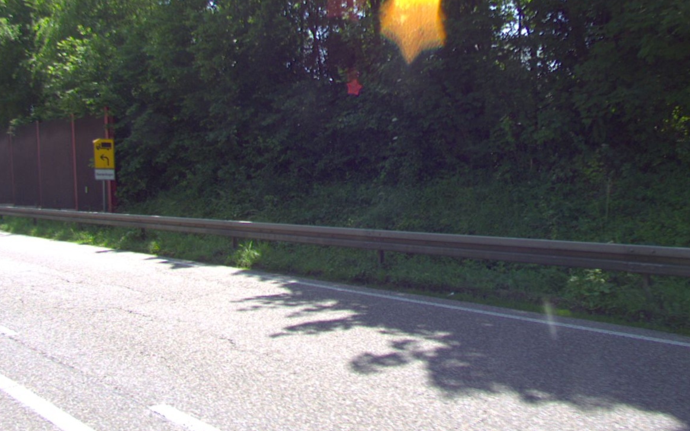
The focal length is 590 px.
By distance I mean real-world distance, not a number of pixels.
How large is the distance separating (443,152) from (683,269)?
764 cm

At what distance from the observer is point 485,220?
10.9m

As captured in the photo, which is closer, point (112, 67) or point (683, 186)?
point (683, 186)

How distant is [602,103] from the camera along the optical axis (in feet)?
37.7

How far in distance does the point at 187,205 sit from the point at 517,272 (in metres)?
12.5

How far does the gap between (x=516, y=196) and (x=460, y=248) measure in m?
3.95

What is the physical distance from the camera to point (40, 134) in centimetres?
2490

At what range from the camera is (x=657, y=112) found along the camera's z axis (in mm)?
11090

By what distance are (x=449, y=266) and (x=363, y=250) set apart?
4.68ft

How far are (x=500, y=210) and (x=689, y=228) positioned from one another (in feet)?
11.0

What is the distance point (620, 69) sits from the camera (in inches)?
415

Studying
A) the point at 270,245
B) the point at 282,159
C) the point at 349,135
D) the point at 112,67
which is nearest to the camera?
the point at 270,245

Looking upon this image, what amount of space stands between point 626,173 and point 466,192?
10.2ft

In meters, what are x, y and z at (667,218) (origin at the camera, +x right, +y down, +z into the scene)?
(4.99, 0.04, 9.05)

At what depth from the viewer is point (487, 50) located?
12.8 meters

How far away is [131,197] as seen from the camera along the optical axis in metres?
20.7

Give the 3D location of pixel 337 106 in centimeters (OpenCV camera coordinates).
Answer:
(-19, -291, 1613)

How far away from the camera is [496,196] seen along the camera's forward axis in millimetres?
11464

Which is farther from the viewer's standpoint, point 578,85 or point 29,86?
point 29,86

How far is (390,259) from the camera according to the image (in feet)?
30.8

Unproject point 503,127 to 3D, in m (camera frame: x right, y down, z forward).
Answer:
(3.44, -1.86, 12.68)

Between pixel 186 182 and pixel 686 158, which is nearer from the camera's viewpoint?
pixel 686 158

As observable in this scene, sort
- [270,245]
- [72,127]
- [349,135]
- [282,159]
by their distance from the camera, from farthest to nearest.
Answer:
[72,127] → [282,159] → [349,135] → [270,245]
